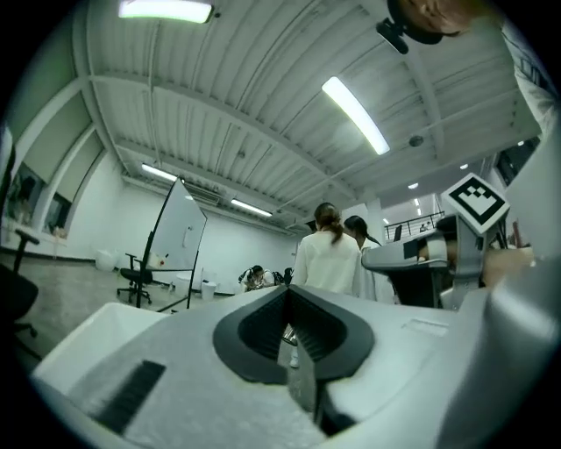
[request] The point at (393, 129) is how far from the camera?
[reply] Its depth is about 1.311 m.
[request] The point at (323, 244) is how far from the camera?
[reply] Its depth is about 0.790 m.
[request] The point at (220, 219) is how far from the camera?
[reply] Its depth is about 4.081 m.
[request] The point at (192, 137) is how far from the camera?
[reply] Its depth is about 1.832 m.
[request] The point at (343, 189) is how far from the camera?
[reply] Its depth is about 2.540 m.
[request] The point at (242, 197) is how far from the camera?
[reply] Its depth is about 3.623 m.
